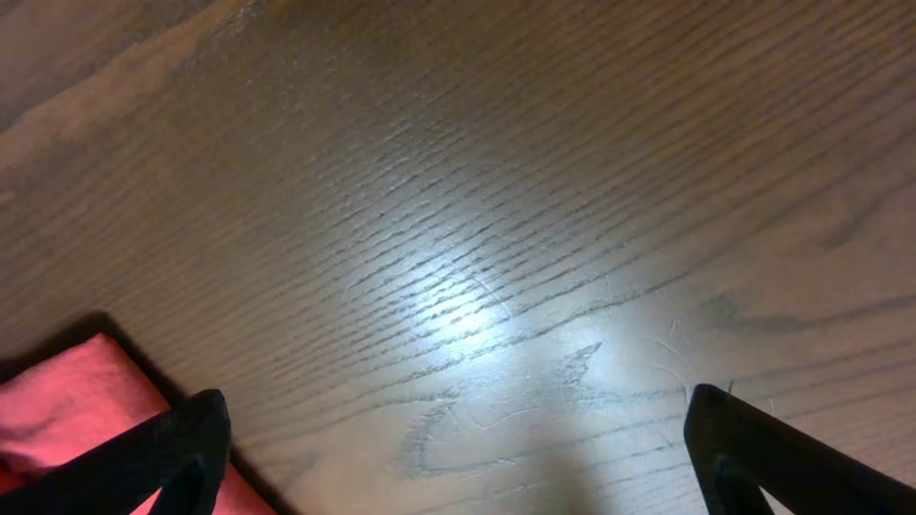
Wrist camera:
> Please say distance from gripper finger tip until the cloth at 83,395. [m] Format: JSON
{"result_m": 0.224}
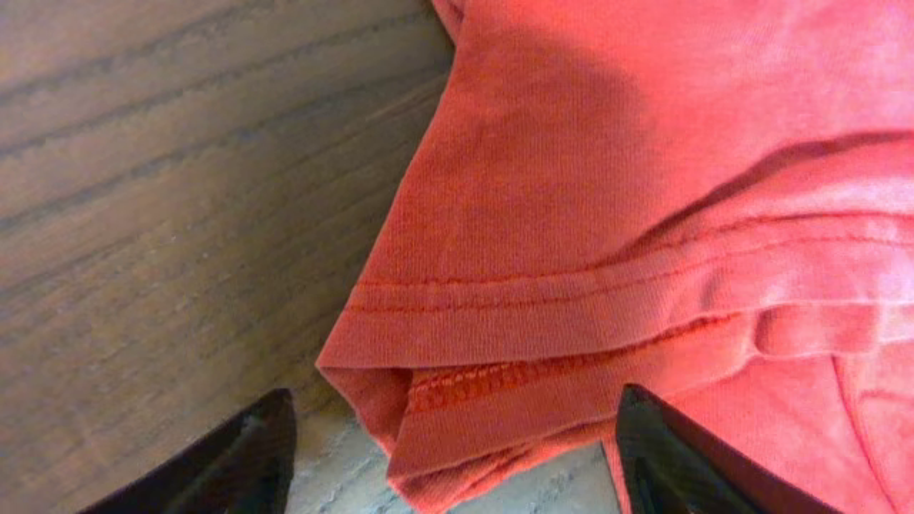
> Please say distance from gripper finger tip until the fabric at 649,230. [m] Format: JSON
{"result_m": 0.061}
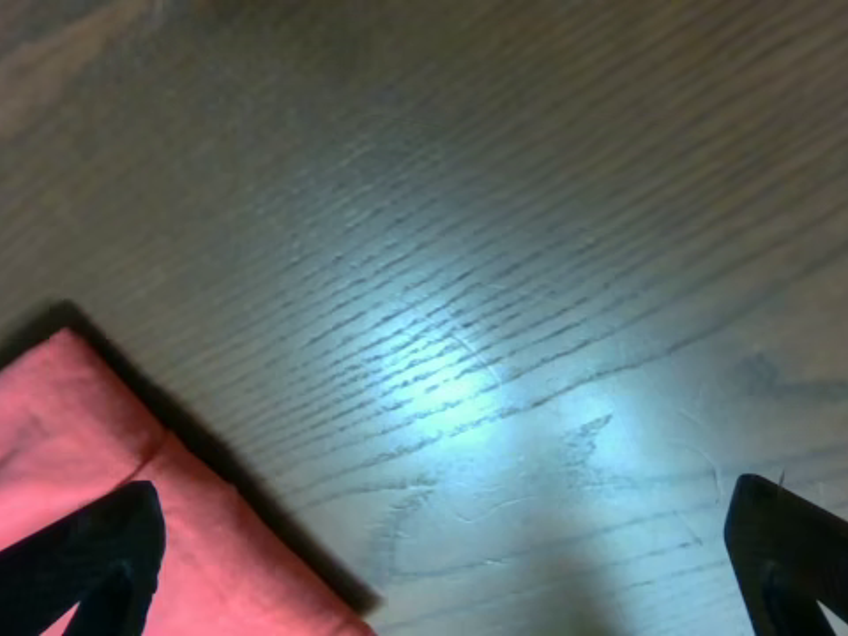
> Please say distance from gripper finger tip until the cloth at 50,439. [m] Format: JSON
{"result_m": 0.191}
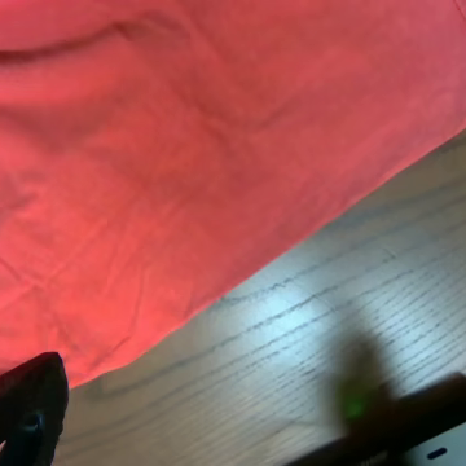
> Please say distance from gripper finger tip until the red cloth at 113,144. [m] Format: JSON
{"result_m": 0.240}
